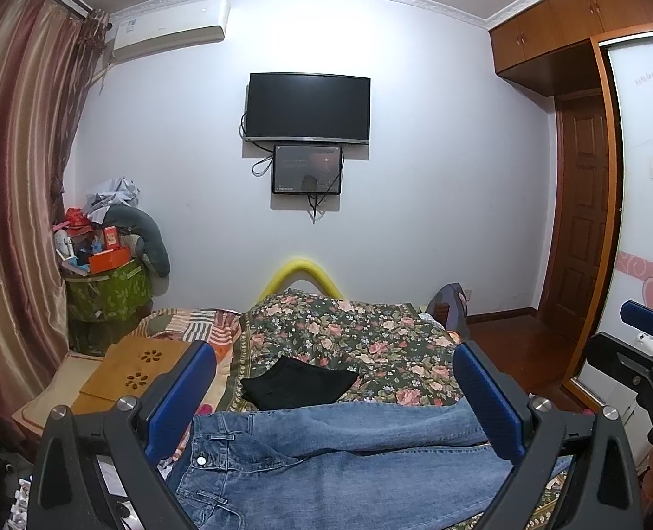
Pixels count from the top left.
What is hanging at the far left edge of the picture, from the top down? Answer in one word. Curtain
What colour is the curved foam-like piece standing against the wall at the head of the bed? Yellow
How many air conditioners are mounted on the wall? One
Which of these two is further from the camera: the cluttered green stand seen at <106, 288>, the floral bedspread seen at <379, 344>? The cluttered green stand.
